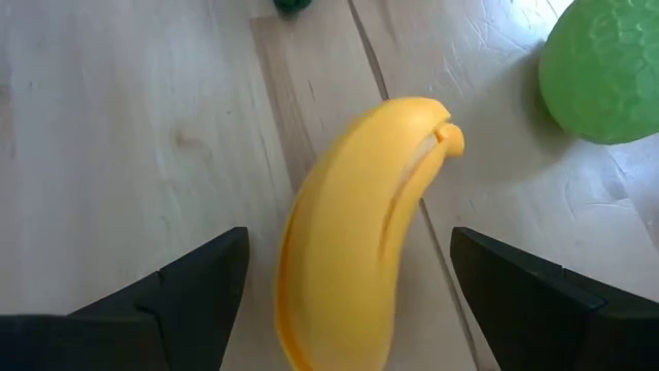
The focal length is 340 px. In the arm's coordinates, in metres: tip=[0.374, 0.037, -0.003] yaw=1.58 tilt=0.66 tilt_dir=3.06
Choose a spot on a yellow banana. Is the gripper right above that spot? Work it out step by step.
Yellow banana: at (369, 178)
Where the gripper would land: (360, 241)
Offset right in the picture: about -0.002 m
Offset up in the picture: about 0.013 m
Picture right, in the arm's axes = (cos(yaw), sin(yaw)) = (cos(1.58), sin(1.58)) = (-0.009, 1.000)
Picture up, in the arm's axes = (-sin(yaw), cos(yaw)) = (-1.000, -0.009)
Move = offset right * picture right + offset up * picture up = -0.002 * (-0.009, 1.000) + 0.013 * (-1.000, -0.009) = (-0.013, -0.002) m
Target = tip + move = (0.374, 0.037) + (-0.013, -0.002) = (0.361, 0.035) m
Distance to move = sqrt((-0.013)^2 + (-0.002)^2) = 0.013 m
Lined up (within 0.02 m)? 0.013 < 0.02, so yes
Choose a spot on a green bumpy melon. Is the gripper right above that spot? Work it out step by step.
Green bumpy melon: at (600, 53)
Where the gripper would land: (360, 241)
Offset right in the picture: about 0.075 m
Offset up in the picture: about 0.057 m
Picture right, in the arm's axes = (cos(yaw), sin(yaw)) = (cos(1.58), sin(1.58)) = (-0.009, 1.000)
Picture up, in the arm's axes = (-sin(yaw), cos(yaw)) = (-1.000, -0.009)
Move = offset right * picture right + offset up * picture up = 0.075 * (-0.009, 1.000) + 0.057 * (-1.000, -0.009) = (-0.058, 0.074) m
Target = tip + move = (0.374, 0.037) + (-0.058, 0.074) = (0.316, 0.111) m
Distance to move = sqrt((-0.058)^2 + 0.074^2) = 0.094 m
Lined up (within 0.02 m)? 0.094 >= 0.02, so no
